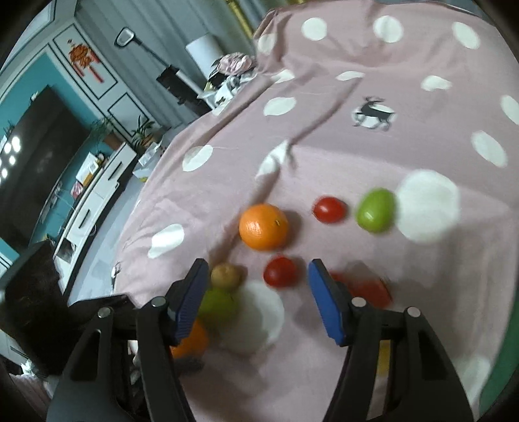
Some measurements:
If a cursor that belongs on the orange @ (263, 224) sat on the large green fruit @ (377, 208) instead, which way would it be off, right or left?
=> Right.
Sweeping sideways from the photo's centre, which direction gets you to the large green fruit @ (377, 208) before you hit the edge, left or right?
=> Right.
